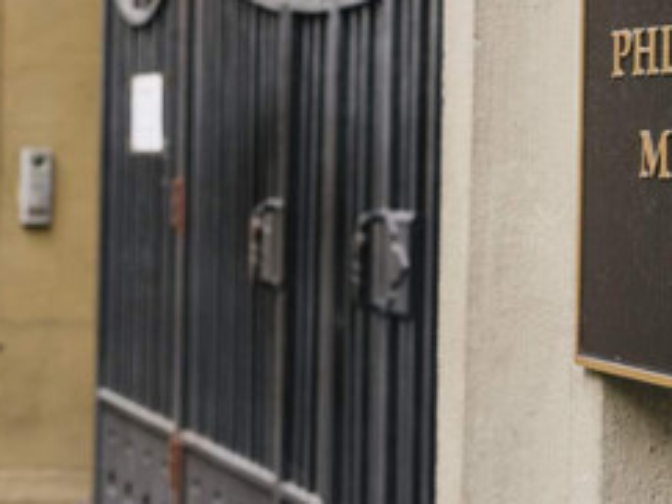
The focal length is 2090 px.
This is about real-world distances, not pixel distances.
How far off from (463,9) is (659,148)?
74cm

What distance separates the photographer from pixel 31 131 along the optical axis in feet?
28.5

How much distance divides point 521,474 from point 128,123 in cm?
413

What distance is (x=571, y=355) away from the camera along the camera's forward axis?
4145 millimetres

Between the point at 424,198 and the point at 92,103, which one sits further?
the point at 92,103

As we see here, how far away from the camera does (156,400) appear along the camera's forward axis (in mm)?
7820

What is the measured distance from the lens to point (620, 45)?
3.77 m

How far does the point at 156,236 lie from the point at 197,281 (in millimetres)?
552

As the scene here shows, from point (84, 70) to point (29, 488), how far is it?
1758mm

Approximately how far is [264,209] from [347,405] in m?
0.86

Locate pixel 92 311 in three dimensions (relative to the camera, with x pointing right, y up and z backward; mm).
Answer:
(-1021, -250, -8747)

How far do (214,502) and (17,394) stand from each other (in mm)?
1830

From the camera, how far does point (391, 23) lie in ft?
18.0

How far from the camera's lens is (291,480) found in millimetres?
6320

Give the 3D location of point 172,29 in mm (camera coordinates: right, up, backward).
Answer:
(-595, 813, -7600)

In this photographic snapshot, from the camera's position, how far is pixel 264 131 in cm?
657

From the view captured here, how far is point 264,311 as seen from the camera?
21.6 feet

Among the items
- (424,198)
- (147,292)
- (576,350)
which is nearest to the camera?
(576,350)

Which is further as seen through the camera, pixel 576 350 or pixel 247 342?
pixel 247 342

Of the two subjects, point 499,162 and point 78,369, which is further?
point 78,369

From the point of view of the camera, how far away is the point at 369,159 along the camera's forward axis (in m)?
5.68

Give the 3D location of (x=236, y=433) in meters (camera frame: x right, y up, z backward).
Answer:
(-0.33, -0.60, -6.89)

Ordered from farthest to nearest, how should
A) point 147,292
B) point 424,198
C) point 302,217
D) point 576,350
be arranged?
1. point 147,292
2. point 302,217
3. point 424,198
4. point 576,350
